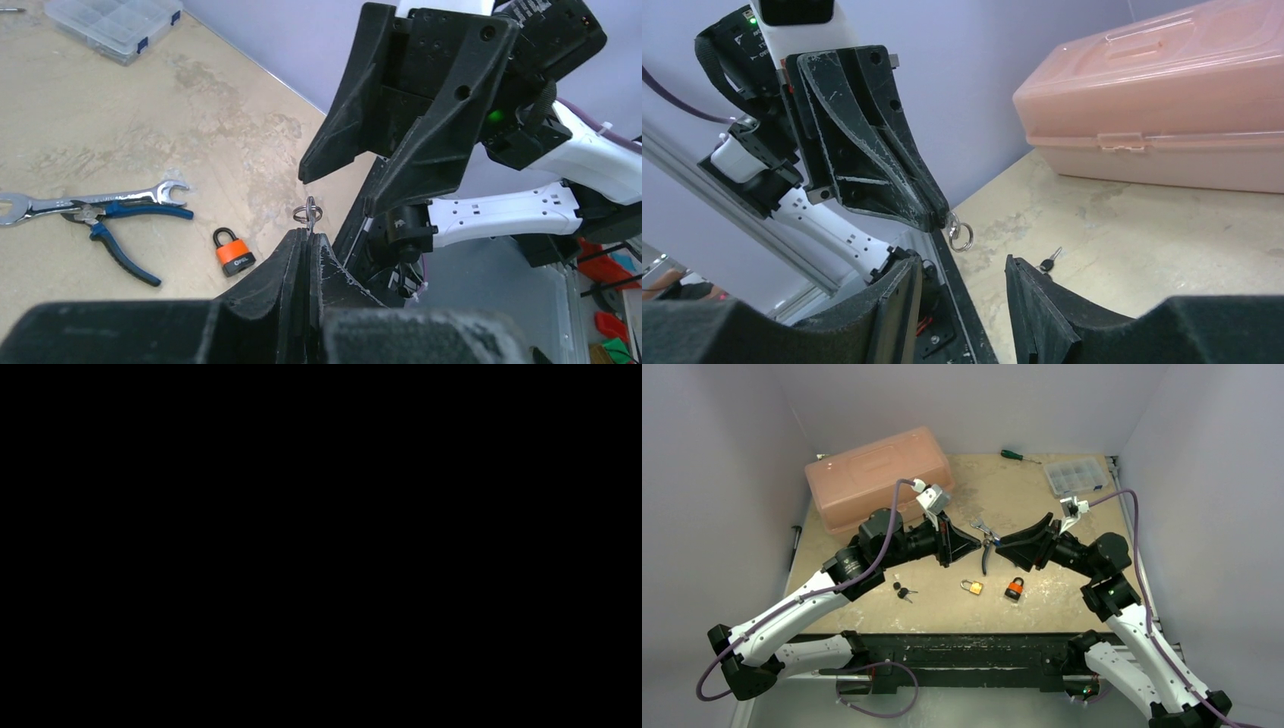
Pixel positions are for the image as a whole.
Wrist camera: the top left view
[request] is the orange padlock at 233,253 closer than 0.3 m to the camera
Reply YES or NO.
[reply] NO.
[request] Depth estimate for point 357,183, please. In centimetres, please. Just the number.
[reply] 68.6
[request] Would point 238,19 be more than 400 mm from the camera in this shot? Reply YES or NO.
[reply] YES.
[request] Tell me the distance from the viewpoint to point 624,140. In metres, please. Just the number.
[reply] 0.339
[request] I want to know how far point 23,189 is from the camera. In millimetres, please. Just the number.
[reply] 408
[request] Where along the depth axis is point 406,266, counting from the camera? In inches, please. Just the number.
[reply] 23.7
